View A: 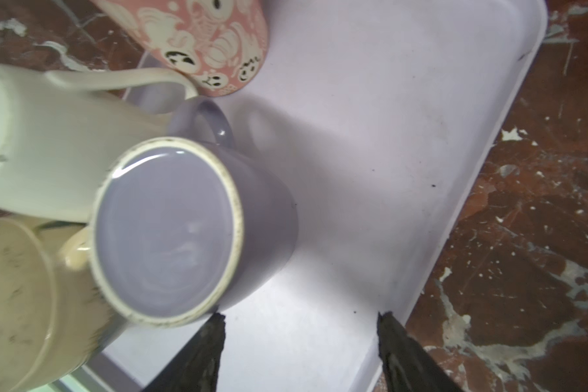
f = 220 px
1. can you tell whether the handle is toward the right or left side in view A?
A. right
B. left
B. left
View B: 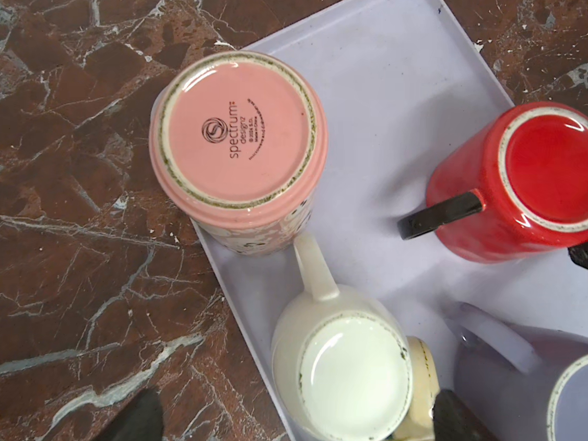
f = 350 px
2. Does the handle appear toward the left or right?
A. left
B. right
B. right
